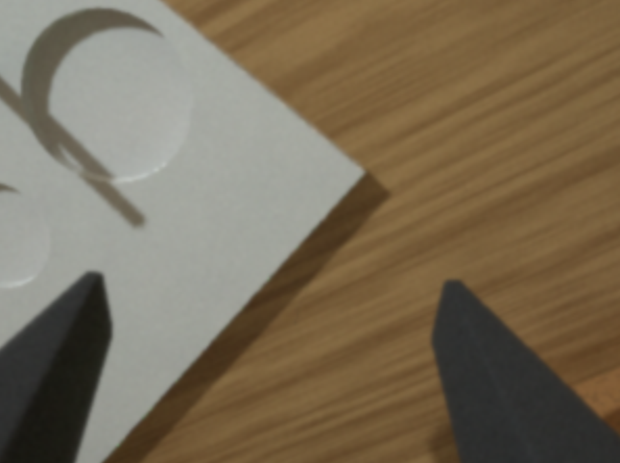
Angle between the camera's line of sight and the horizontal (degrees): 70
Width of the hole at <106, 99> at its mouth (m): 0.05
